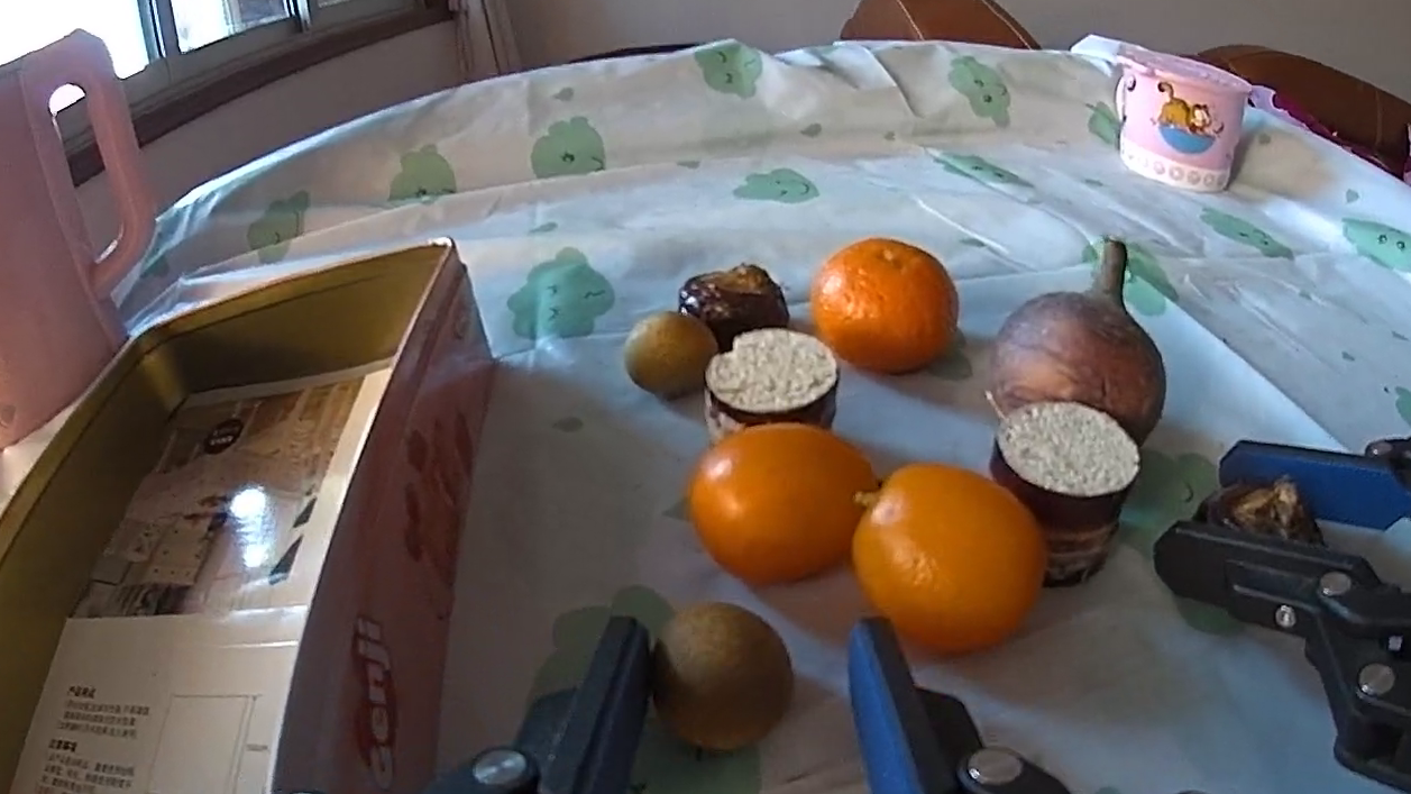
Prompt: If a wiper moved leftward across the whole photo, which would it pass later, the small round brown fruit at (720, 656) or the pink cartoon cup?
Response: the small round brown fruit

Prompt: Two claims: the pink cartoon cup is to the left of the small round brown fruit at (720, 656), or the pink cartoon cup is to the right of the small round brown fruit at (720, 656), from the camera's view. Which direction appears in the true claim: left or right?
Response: right

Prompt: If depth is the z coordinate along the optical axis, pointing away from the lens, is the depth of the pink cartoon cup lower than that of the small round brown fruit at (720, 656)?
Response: no

